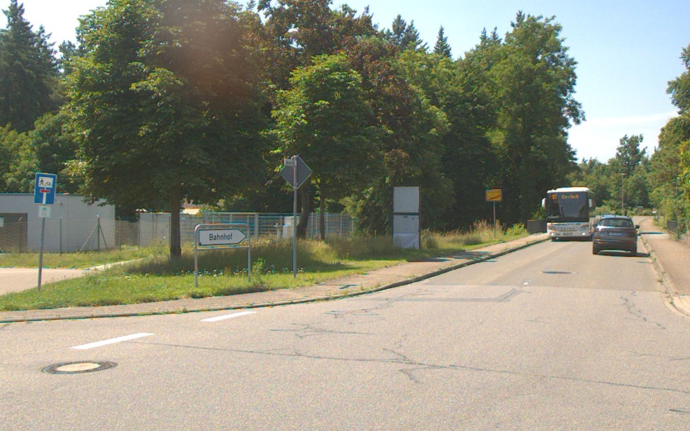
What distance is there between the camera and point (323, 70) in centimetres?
2938

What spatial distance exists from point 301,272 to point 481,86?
56.0 metres

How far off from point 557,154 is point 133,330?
204 feet

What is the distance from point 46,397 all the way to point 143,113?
17765mm

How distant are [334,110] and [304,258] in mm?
6601

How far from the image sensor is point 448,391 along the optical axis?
742 centimetres

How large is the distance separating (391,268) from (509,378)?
16.0 meters

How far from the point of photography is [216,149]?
2504 centimetres

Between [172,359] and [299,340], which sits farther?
[299,340]

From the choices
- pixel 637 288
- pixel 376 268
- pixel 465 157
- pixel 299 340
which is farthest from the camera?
pixel 465 157

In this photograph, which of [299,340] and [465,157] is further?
[465,157]

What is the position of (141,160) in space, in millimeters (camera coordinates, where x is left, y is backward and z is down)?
(6420, -26576, -1671)

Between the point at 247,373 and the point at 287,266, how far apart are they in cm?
1547

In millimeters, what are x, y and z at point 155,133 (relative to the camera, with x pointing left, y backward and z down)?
(5360, -23776, -2214)

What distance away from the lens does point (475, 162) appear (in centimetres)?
7597

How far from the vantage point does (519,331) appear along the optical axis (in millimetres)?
11353

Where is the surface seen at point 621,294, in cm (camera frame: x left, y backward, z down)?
(-584, -1757, 159)

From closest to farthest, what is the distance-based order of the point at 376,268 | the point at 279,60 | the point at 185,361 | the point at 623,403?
the point at 623,403 → the point at 185,361 → the point at 376,268 → the point at 279,60

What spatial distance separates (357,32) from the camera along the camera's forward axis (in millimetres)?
35478

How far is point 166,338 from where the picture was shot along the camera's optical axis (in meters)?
10.9

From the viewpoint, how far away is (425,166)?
4835 centimetres

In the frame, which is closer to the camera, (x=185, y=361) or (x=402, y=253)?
(x=185, y=361)

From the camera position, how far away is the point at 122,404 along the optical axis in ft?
22.8
